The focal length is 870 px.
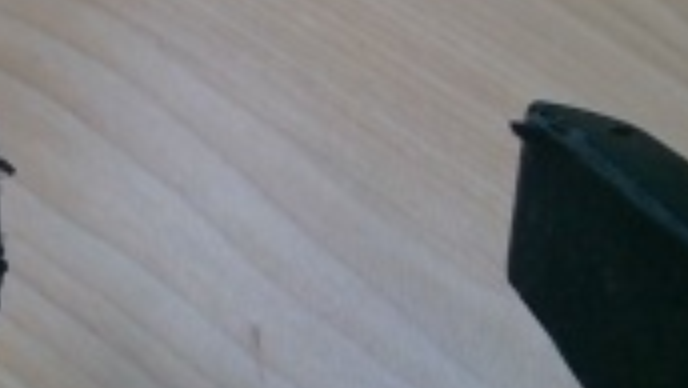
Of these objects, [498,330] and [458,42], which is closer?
[498,330]

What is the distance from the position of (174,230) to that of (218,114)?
0.029 m

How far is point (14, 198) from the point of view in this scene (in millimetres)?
163

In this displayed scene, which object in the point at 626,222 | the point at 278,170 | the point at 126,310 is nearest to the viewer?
the point at 626,222

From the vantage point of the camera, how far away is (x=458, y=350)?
17.0 cm

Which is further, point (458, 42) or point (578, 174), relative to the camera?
point (458, 42)

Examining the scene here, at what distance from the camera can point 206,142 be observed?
179 mm

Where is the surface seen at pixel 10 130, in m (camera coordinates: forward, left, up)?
(0.170, 0.068, 0.013)

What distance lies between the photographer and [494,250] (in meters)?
0.181

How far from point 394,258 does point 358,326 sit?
16 mm

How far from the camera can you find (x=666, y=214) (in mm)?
81

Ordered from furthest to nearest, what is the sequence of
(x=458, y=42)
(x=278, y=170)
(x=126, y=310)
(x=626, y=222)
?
(x=458, y=42) → (x=278, y=170) → (x=126, y=310) → (x=626, y=222)

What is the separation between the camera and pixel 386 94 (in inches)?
7.62

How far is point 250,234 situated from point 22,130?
0.169 ft

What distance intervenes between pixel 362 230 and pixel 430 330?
0.074 ft

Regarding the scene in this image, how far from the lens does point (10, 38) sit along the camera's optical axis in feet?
0.592

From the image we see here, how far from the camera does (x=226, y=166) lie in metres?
0.177

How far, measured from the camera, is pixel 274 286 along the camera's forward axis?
167 millimetres

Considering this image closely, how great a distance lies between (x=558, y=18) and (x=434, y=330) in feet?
0.284

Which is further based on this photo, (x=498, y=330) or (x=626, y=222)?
(x=498, y=330)

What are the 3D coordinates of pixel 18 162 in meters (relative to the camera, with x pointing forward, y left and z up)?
(0.167, 0.065, 0.006)

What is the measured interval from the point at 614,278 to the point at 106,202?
10.7 cm

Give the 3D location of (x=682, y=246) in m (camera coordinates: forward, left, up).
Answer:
(0.078, -0.027, -0.004)
